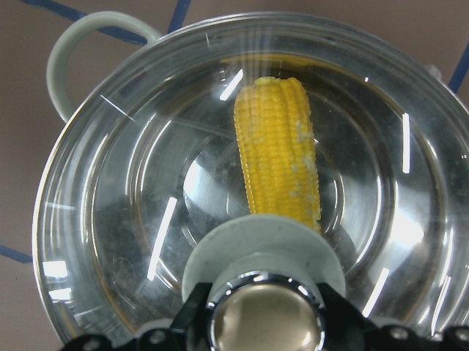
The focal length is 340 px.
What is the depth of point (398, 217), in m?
0.244
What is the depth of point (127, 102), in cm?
18.1
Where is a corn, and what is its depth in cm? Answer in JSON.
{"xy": [272, 123], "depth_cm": 21.3}
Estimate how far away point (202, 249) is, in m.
0.139
